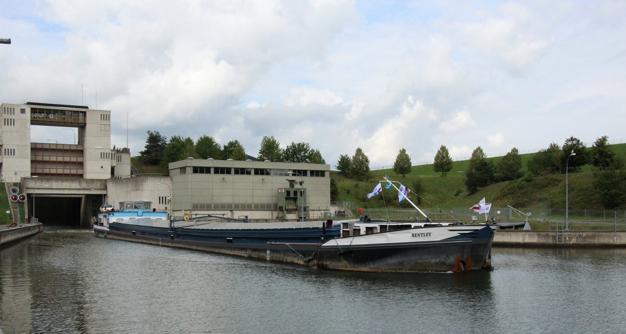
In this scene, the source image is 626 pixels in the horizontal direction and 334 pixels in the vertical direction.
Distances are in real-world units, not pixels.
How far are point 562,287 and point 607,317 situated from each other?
289 inches

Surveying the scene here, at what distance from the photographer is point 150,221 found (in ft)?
229

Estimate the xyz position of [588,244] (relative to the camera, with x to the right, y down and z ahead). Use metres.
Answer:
(27.59, 7.77, 56.47)

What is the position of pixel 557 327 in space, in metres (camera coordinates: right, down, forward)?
(10.23, 6.70, 23.53)

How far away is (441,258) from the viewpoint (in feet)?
115

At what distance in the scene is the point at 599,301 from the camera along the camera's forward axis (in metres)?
28.5

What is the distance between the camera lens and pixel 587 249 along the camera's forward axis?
180 feet

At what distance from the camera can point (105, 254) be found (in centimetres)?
5134

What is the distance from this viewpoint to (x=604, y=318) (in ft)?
82.4

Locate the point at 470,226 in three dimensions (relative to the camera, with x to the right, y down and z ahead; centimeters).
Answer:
(969, 367, 3459)

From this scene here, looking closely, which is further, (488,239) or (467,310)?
(488,239)

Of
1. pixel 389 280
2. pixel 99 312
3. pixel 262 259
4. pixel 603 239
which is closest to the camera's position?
pixel 99 312

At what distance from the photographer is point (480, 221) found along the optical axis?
6562 cm

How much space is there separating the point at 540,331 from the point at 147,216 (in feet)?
198

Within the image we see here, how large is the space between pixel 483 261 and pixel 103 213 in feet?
195

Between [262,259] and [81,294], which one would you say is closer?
[81,294]

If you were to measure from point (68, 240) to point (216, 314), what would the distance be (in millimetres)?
47381

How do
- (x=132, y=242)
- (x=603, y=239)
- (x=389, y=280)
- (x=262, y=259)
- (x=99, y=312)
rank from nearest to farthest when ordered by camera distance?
(x=99, y=312) < (x=389, y=280) < (x=262, y=259) < (x=603, y=239) < (x=132, y=242)

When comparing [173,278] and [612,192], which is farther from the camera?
[612,192]

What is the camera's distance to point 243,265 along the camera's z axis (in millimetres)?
42219

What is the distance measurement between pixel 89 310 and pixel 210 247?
2681 cm

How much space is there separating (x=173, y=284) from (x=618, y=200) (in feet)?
223

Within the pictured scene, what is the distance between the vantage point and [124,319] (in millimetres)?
24781
